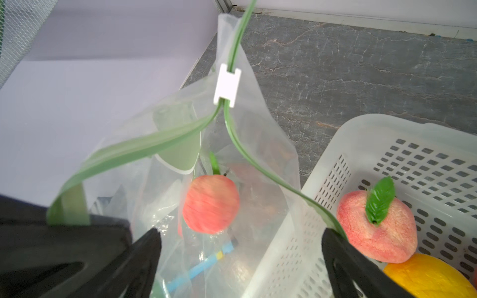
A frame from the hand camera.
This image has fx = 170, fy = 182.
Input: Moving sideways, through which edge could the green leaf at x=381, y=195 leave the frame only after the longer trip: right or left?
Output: left
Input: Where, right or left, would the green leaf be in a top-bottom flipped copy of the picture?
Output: right
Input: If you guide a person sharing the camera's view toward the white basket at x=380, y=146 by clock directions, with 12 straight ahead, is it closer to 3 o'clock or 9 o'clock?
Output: 3 o'clock
